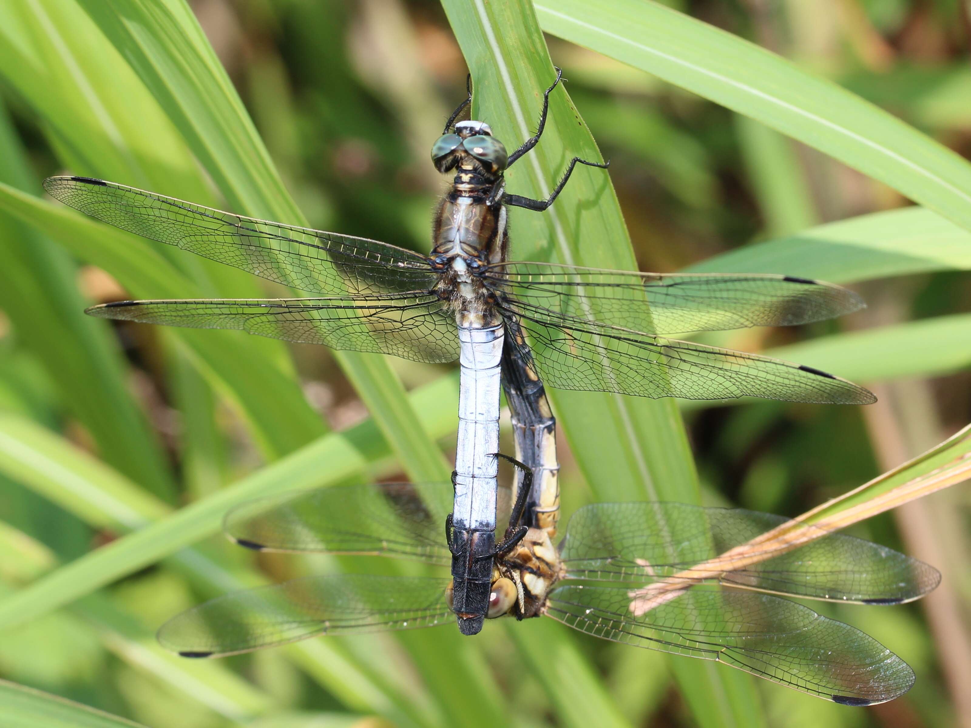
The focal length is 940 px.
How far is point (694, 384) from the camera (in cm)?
8.9
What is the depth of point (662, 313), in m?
0.09
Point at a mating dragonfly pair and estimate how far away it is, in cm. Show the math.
Pixel: (527, 357)
Edge pixels: (45, 187), (908, 670)
Span in pixels = √((908 - 45)² + (670 - 187)²) = 989 px
Actual span ≈ 9.9 cm
Distance from the camera = focal length · actual span / span in pixels = 940 · 9.9 / 989 = 9.4 cm
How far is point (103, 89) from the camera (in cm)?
9.3
